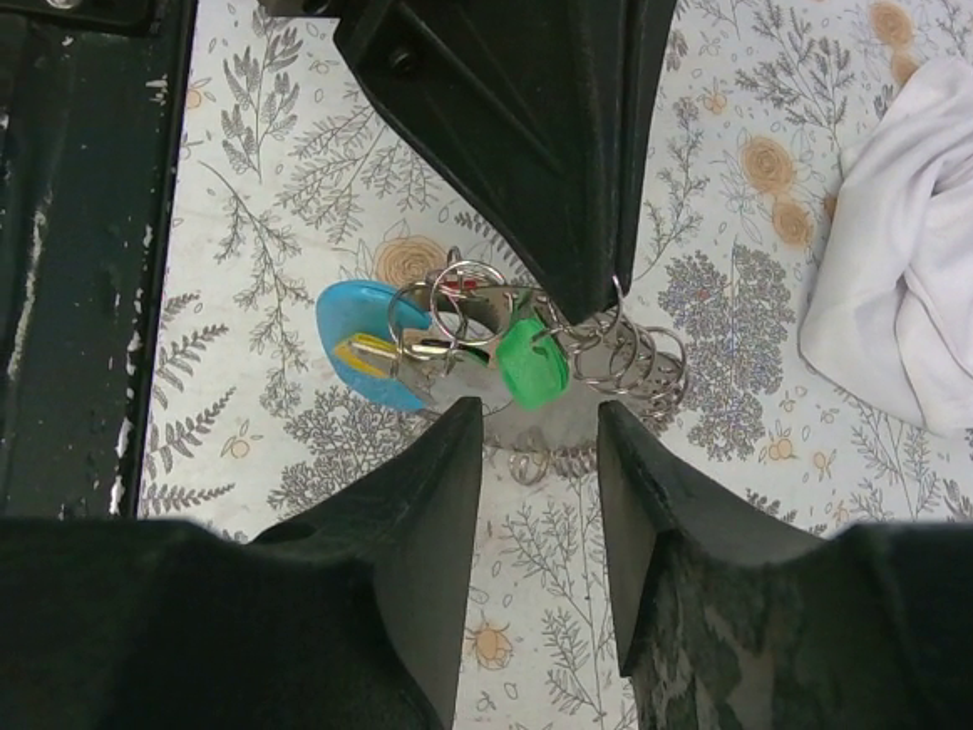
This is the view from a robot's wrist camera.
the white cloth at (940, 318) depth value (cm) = 40.2
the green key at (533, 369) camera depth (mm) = 172
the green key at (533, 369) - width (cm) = 1.7
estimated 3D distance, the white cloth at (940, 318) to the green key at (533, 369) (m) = 0.339
